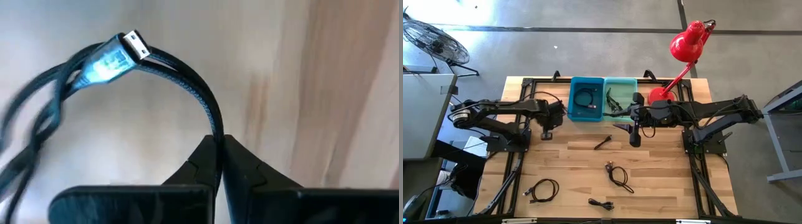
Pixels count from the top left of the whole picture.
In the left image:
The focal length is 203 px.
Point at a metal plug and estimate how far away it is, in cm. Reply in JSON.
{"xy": [136, 44], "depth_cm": 8.0}
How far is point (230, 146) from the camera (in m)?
0.090
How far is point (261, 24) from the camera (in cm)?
11.1
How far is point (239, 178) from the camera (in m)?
0.069
